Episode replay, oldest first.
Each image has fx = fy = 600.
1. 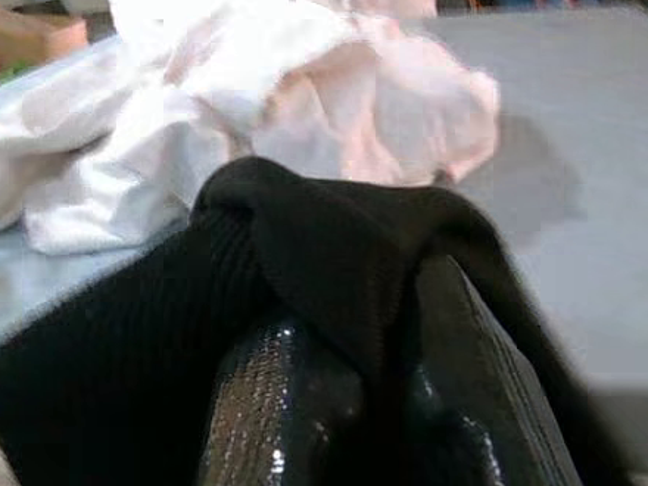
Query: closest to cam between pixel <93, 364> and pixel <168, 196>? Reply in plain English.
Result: Between pixel <93, 364> and pixel <168, 196>, the one more in the foreground is pixel <93, 364>.
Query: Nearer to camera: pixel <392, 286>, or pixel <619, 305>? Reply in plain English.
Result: Of pixel <392, 286> and pixel <619, 305>, nearest the camera position is pixel <392, 286>.
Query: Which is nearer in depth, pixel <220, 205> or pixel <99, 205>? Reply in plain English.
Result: Between pixel <220, 205> and pixel <99, 205>, the one that comes first in depth is pixel <220, 205>.
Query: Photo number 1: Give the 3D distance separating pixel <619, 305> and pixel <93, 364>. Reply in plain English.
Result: The estimated distance from pixel <93, 364> to pixel <619, 305> is 0.197 m.
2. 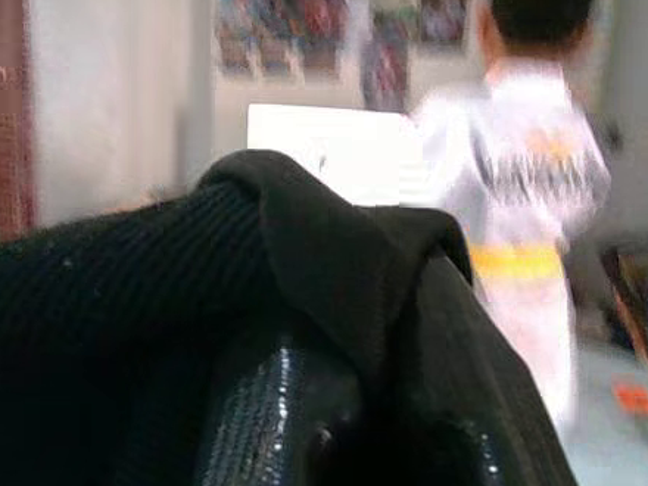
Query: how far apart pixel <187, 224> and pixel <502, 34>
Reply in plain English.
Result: From pixel <187, 224> to pixel <502, 34> it is 1.205 m.
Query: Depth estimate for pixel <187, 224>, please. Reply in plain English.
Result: Along the camera's viewing axis, pixel <187, 224> is 0.070 m out.
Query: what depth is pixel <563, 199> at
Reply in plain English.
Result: Pixel <563, 199> is at a depth of 1.024 m.
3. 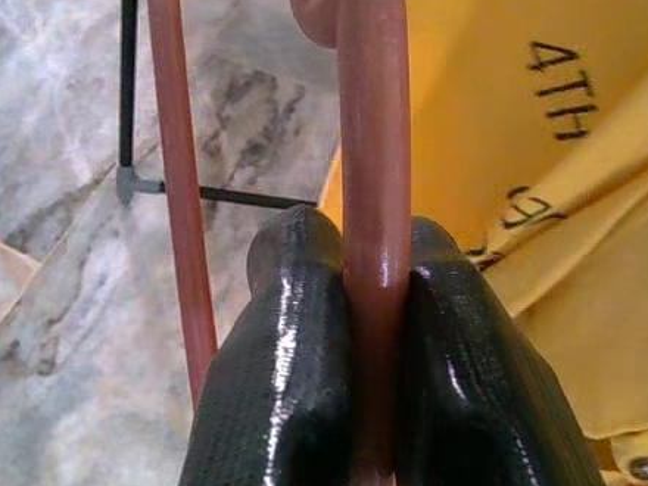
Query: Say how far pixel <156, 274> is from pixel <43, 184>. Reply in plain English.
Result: The vector from pixel <156, 274> to pixel <43, 184> has a length of 0.198 m.
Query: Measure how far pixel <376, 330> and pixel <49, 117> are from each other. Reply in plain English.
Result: Between pixel <376, 330> and pixel <49, 117>, the distance is 0.877 m.
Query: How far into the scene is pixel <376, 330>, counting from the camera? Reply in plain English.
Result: The depth of pixel <376, 330> is 0.072 m.
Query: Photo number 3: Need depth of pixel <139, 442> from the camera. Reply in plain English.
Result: Pixel <139, 442> lies at roughly 0.701 m from the camera.
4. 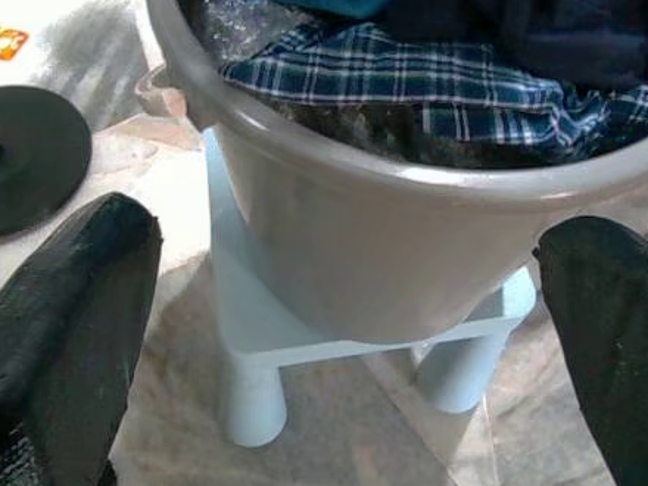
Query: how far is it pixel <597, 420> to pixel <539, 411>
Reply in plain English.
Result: The estimated distance from pixel <539, 411> to pixel <597, 420> is 0.775 m.
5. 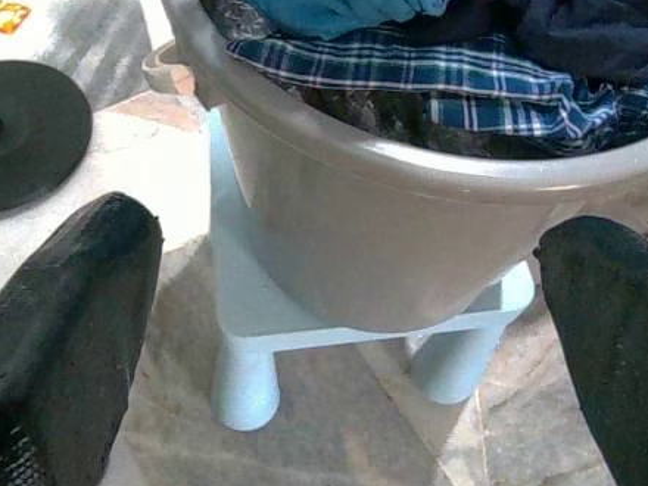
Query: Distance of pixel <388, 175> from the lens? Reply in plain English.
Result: Pixel <388, 175> appears at a camera distance of 0.241 m.
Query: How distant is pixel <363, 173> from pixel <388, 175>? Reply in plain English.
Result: Measured in 3D, the distance from pixel <388, 175> to pixel <363, 173> is 0.010 m.
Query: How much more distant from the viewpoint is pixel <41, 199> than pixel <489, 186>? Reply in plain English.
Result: The distance from the camera to pixel <41, 199> exceeds that to pixel <489, 186> by 0.636 m.
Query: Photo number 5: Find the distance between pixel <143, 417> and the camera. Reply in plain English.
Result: Seen from the camera, pixel <143, 417> lies at a depth of 0.753 m.
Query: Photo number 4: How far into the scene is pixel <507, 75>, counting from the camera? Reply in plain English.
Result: Seen from the camera, pixel <507, 75> lies at a depth of 0.259 m.
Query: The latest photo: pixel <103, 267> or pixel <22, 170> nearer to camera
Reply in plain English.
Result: When pixel <103, 267> and pixel <22, 170> are compared by distance to the camera, the closer is pixel <103, 267>.
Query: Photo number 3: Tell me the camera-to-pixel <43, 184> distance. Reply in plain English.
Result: Pixel <43, 184> has a depth from the camera of 0.791 m.
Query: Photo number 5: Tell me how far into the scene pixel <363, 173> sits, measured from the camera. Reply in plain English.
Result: Along the camera's viewing axis, pixel <363, 173> is 0.243 m out.
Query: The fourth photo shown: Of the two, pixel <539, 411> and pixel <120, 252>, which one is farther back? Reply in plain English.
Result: Of the two, pixel <539, 411> and pixel <120, 252>, the farther is pixel <539, 411>.
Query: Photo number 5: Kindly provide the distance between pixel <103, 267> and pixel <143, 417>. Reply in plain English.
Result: The distance of pixel <103, 267> from pixel <143, 417> is about 0.737 m.
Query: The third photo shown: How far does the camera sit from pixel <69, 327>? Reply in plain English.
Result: Along the camera's viewing axis, pixel <69, 327> is 0.730 m out.
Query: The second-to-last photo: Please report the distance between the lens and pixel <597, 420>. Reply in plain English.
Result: The camera sees pixel <597, 420> at a depth of 0.090 m.
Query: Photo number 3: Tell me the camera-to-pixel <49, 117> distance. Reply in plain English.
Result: Pixel <49, 117> sits 0.831 m from the camera.
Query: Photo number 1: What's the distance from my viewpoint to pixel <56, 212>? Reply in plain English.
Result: From where the picture was taken, pixel <56, 212> is about 0.301 m away.
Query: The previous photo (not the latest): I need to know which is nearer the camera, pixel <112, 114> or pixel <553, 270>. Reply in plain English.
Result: When pixel <112, 114> and pixel <553, 270> are compared by distance to the camera, the closer is pixel <553, 270>.
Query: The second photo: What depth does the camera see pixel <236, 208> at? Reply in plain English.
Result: Measured from the camera, pixel <236, 208> is 0.070 m away.
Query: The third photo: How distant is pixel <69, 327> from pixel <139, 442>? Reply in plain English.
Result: The actual distance between pixel <139, 442> and pixel <69, 327> is close to 0.163 m.
